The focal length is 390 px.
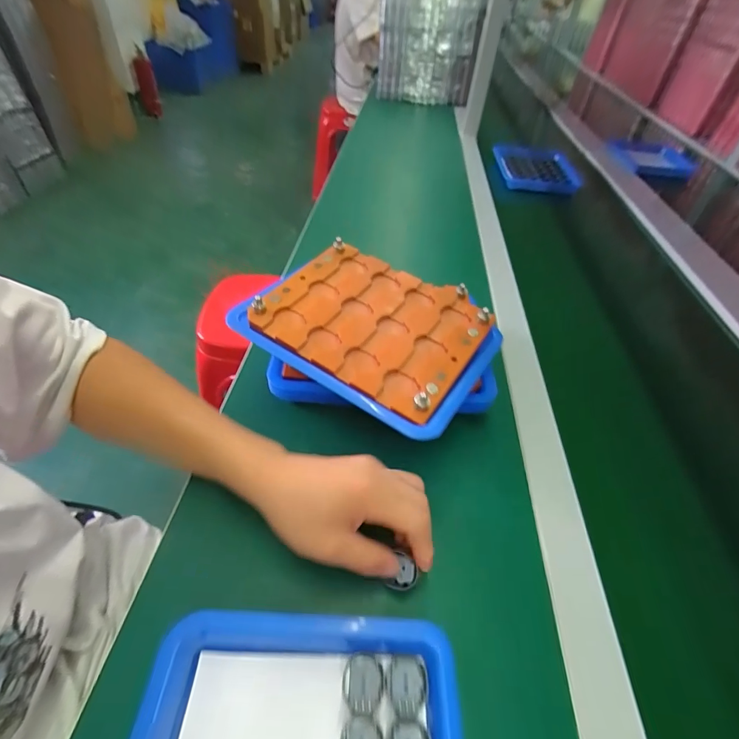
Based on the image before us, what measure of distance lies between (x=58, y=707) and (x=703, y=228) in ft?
5.25

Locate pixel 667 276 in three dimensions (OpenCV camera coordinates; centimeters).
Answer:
(112.1, -34.8, 148.0)

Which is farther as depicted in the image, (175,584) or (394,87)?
(394,87)

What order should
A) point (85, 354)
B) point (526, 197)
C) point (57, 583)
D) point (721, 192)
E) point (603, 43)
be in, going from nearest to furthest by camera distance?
1. point (57, 583)
2. point (85, 354)
3. point (526, 197)
4. point (721, 192)
5. point (603, 43)

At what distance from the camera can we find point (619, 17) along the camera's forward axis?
1.68 m

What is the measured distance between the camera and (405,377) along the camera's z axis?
32.8 cm

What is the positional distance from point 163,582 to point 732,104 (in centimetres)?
168.3

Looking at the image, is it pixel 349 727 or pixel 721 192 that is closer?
pixel 349 727

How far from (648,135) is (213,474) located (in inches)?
71.35

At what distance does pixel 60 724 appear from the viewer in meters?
0.28

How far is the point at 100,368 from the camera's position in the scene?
0.31 meters

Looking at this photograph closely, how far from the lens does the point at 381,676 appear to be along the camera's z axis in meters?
0.24

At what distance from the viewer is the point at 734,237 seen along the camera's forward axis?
106.7 cm

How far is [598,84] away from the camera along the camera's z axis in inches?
79.60

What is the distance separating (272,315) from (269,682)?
10.50 inches

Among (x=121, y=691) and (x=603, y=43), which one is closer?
(x=121, y=691)

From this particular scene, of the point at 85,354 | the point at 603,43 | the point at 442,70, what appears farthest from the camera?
the point at 603,43

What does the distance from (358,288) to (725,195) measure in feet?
4.14

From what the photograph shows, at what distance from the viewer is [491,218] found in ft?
4.05

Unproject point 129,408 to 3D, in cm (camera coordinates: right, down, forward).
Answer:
(-19.0, 3.1, 31.1)

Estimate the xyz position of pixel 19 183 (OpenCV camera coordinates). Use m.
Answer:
(-1.875, -0.997, 2.108)

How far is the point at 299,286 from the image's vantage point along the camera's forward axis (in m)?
0.39

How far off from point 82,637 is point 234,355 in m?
0.61
